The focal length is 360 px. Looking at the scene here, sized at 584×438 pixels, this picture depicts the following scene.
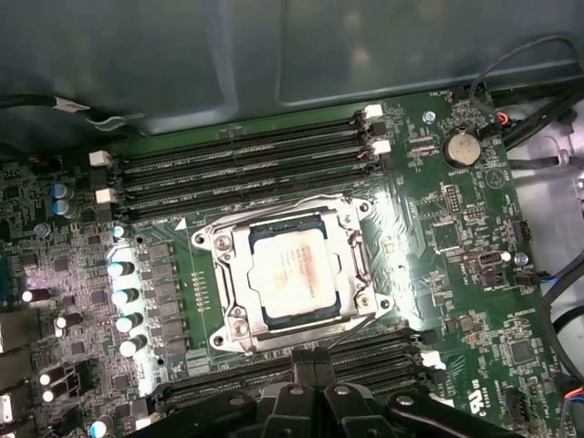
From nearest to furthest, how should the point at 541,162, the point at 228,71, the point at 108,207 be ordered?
the point at 228,71 < the point at 108,207 < the point at 541,162

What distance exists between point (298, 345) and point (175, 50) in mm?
154

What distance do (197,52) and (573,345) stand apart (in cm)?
27.1

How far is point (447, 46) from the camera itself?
0.18 m

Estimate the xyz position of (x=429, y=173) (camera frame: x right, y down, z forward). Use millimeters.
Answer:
(83, -29, 215)

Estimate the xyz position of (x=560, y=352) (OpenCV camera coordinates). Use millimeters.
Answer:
(152, 73, 202)

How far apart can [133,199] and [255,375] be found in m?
0.12

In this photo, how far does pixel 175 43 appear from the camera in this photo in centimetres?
13.5

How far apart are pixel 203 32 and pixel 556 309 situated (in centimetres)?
25.2

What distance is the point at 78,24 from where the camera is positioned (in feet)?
0.38

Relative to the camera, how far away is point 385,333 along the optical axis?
202 millimetres

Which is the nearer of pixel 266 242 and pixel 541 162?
pixel 266 242

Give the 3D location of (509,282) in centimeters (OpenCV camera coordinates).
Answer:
(13.0, 3.5, 21.2)

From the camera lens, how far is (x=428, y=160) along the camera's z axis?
0.22 metres

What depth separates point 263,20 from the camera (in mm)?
131

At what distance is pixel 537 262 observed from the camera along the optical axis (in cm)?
22.9

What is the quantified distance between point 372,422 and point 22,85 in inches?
6.73

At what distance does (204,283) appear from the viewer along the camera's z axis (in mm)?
198

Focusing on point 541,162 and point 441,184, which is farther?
point 541,162

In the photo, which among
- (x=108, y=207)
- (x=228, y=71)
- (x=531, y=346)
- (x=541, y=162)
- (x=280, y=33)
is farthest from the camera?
(x=541, y=162)

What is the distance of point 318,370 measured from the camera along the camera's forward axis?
0.13 metres

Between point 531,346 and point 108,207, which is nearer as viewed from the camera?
point 108,207

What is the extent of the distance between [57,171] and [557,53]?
29.3 centimetres
